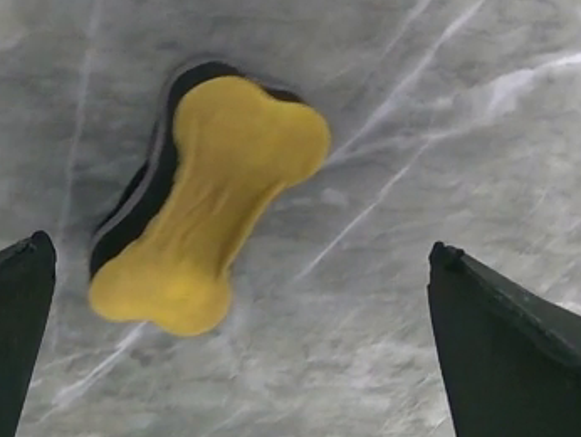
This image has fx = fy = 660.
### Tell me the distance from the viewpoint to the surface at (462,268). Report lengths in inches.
4.9 in

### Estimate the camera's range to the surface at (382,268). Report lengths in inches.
8.4 in

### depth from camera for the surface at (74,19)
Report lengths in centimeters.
14.4 cm

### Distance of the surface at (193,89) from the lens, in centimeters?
14.8 cm

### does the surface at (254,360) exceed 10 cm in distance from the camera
Yes

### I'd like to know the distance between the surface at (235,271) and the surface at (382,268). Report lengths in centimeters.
4.8 cm

